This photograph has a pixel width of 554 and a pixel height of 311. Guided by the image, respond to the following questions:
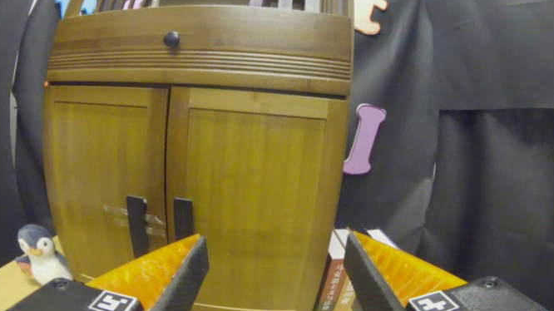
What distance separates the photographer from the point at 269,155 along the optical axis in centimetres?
40.4

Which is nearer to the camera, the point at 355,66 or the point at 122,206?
the point at 122,206

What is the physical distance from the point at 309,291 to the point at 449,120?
879 millimetres

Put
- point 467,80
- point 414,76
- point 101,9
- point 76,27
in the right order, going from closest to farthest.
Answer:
point 76,27, point 101,9, point 467,80, point 414,76

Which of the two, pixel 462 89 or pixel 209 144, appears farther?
pixel 462 89

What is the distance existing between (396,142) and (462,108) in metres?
0.317

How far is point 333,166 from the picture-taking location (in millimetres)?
408

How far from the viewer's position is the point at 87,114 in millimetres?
376

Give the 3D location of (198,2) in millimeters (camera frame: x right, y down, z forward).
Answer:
(-256, -555, 691)

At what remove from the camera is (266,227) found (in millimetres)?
430

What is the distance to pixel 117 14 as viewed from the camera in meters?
0.342

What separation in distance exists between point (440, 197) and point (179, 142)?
3.327 ft

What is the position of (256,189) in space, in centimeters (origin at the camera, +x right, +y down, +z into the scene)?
(-3.2, 6.1, 41.5)

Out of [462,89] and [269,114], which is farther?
[462,89]

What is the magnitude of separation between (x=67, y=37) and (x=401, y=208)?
1273 millimetres

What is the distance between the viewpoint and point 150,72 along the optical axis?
367 mm

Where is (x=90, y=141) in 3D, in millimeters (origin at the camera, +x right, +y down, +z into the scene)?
(-333, -20, 387)

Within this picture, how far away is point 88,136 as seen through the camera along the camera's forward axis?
385 mm

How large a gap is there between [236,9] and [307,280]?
56.5 cm

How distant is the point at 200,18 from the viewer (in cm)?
36.0

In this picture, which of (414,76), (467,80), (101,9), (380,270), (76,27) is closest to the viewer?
(380,270)

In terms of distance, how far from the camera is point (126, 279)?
9.2cm

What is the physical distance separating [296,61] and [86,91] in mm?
370
